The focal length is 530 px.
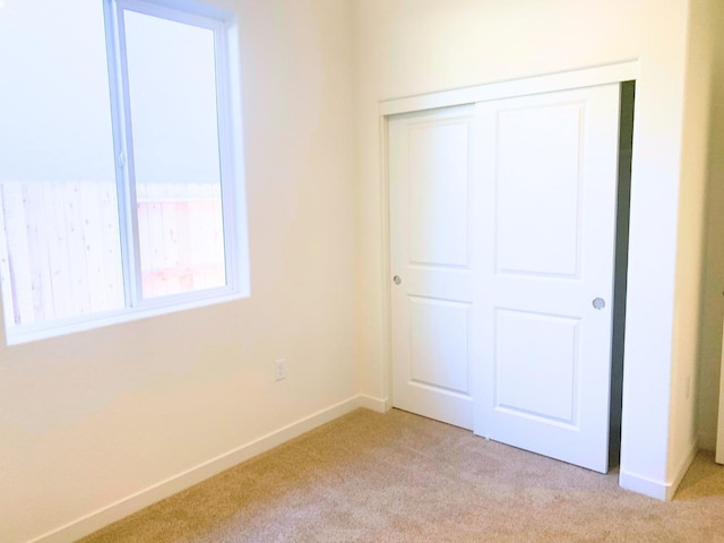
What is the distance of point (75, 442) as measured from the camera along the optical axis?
2.28m

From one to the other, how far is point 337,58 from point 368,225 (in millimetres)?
1087

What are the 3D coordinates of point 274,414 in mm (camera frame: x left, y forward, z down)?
(519, 3152, 848)

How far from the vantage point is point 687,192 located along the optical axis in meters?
2.46

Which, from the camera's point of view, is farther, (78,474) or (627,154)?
(627,154)

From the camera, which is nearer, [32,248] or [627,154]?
[32,248]

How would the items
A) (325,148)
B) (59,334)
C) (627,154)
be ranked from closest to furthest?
(59,334)
(627,154)
(325,148)

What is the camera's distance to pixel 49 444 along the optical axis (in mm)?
2205

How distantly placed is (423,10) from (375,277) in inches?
65.2

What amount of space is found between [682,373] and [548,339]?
0.64 m

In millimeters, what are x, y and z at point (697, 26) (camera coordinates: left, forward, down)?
(-1516, 2404, -1107)

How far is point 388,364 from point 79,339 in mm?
1970

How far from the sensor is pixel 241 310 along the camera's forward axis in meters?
2.93

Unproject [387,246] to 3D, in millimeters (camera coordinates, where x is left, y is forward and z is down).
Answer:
(-169, 3537, -169)

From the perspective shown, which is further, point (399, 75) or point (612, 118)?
point (399, 75)

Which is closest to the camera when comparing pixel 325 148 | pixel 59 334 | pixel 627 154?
pixel 59 334

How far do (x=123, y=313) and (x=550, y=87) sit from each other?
2.39 metres

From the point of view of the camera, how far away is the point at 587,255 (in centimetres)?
269

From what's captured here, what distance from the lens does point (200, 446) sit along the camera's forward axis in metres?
2.78

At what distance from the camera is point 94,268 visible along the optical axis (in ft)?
8.12

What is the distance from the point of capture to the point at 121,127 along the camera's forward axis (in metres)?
2.53

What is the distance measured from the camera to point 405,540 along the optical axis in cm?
226

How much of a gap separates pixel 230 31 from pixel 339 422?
2.42m
